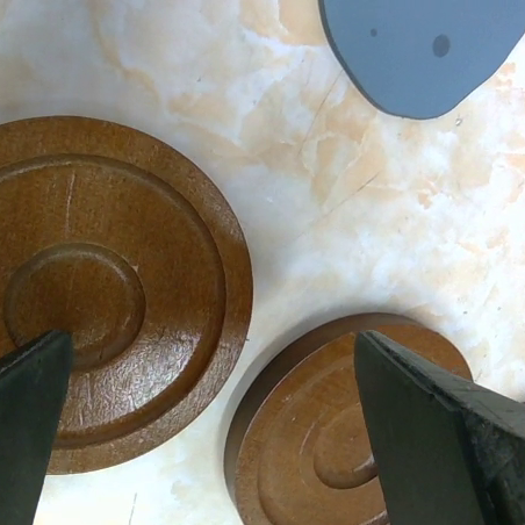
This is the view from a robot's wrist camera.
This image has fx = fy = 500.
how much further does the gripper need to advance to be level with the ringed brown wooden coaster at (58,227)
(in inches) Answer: 0.7
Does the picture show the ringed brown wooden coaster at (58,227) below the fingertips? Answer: no
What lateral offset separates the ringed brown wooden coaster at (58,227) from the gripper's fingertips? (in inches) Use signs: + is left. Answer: 1.6
